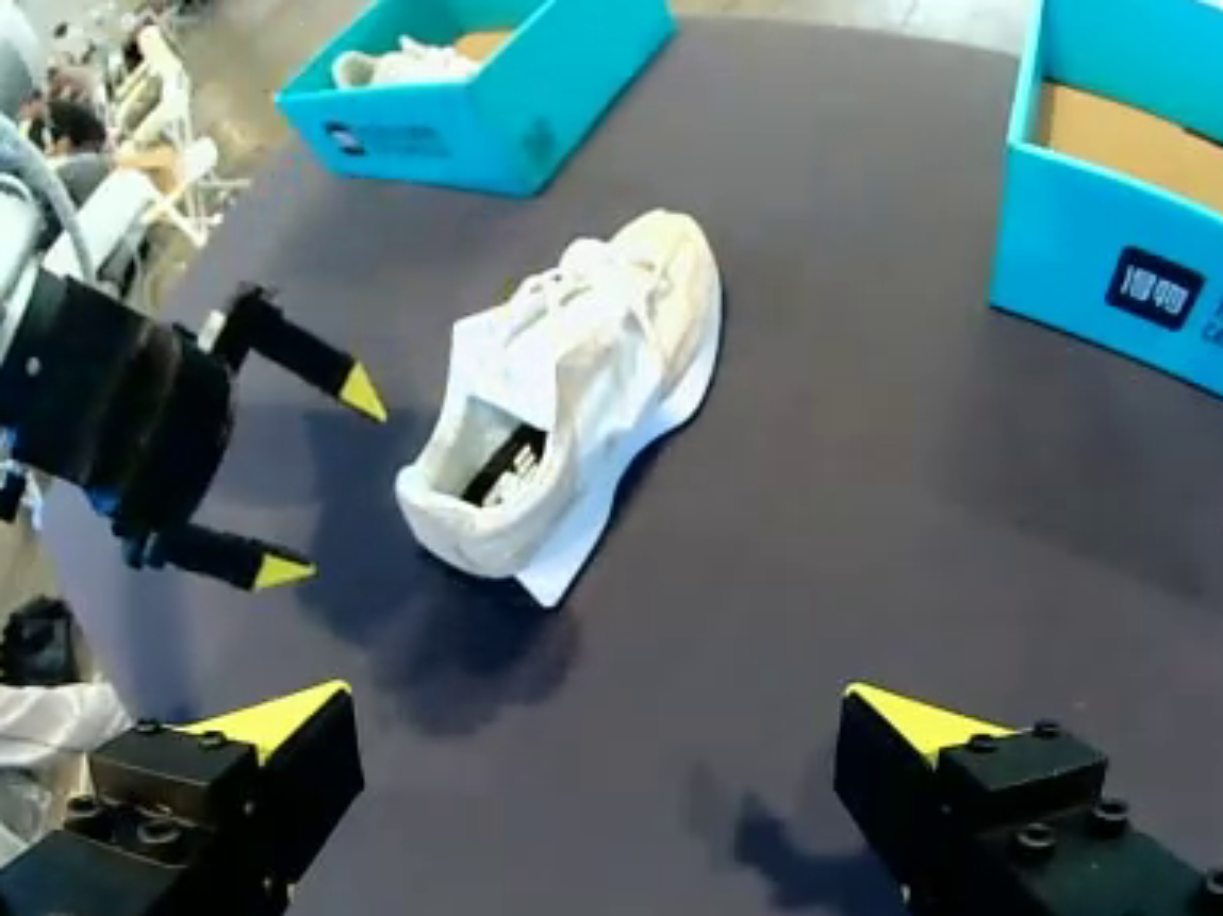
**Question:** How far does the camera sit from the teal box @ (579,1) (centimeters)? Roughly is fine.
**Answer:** ~54 centimeters

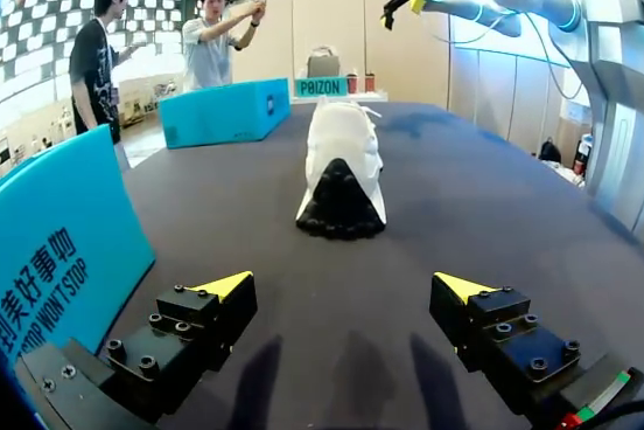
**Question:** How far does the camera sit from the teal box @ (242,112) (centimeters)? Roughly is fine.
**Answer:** ~53 centimeters

